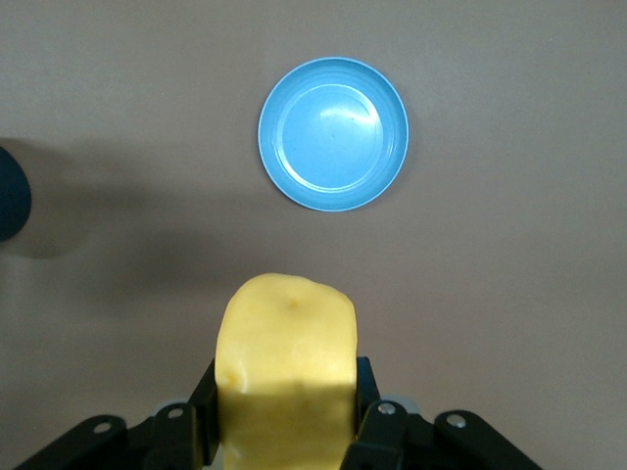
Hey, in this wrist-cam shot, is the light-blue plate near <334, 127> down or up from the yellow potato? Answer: up
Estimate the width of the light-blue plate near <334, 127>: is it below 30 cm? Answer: yes
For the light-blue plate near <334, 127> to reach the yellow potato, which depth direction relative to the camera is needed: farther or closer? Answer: closer
